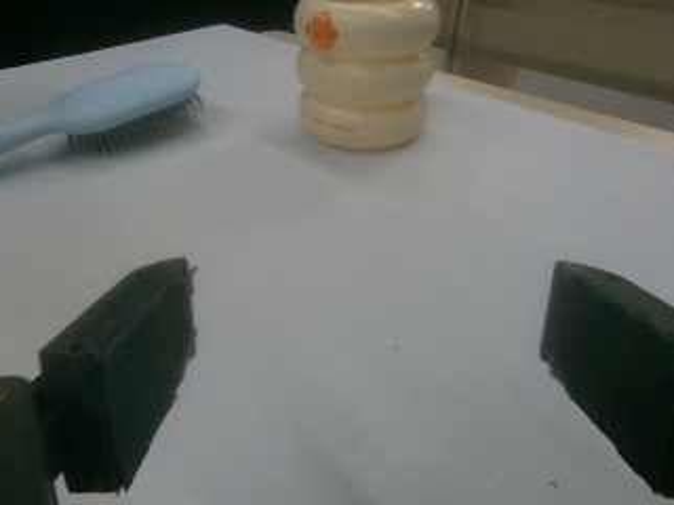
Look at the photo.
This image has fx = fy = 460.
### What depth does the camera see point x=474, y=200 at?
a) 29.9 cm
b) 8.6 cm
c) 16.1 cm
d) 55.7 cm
a) 29.9 cm

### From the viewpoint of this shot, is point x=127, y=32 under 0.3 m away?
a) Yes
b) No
b) No

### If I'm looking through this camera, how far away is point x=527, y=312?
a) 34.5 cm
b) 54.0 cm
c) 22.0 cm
c) 22.0 cm

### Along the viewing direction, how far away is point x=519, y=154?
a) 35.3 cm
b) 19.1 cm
a) 35.3 cm

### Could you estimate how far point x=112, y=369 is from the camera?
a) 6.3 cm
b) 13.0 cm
a) 6.3 cm

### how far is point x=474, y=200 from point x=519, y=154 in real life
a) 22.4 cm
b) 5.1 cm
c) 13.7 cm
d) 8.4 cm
d) 8.4 cm

